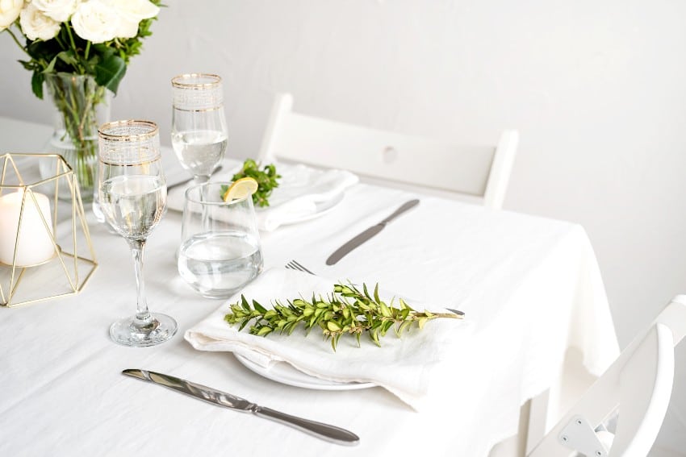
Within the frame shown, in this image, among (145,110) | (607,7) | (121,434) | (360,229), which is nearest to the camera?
(121,434)

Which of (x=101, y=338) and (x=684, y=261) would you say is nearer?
(x=101, y=338)

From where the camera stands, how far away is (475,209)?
3.85 feet

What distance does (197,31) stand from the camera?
7.64 ft

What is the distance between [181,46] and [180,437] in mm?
1950

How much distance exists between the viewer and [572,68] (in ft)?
5.89

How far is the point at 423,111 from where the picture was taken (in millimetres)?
2023

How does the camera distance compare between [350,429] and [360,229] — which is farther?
[360,229]

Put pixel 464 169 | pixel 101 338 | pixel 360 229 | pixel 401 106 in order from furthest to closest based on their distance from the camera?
pixel 401 106 → pixel 464 169 → pixel 360 229 → pixel 101 338

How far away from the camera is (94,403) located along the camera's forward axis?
2.23ft

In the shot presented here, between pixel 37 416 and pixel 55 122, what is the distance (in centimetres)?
58

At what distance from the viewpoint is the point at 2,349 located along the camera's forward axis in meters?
0.77

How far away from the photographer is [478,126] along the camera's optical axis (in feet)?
6.42

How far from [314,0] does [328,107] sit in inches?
12.3

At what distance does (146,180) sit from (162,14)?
178 centimetres

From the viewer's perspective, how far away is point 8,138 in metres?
1.45

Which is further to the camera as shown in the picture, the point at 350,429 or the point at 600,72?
the point at 600,72

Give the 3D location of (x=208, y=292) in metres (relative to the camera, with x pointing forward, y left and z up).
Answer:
(0.86, 0.16, -0.08)

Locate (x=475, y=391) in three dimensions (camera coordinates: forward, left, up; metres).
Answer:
(0.76, -0.14, -0.17)

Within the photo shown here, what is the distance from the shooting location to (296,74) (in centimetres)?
219

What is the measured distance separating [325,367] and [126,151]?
30cm

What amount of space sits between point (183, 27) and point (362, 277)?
1.69 m

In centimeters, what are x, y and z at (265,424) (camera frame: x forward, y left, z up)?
(65, 7, -18)
